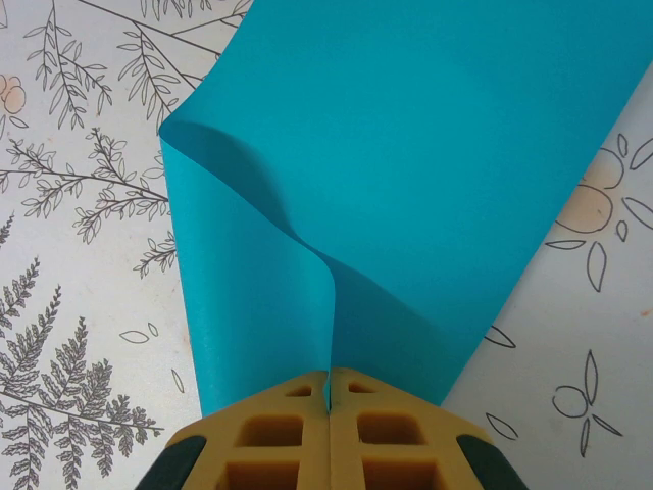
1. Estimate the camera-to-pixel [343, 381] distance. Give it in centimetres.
8.4 cm
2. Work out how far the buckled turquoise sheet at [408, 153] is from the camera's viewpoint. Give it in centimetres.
9.3 cm
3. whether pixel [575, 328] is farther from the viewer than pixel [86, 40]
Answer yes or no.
No
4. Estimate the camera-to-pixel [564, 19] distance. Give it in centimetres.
8.6 cm
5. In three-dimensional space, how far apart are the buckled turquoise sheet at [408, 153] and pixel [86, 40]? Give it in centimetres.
11.2 cm
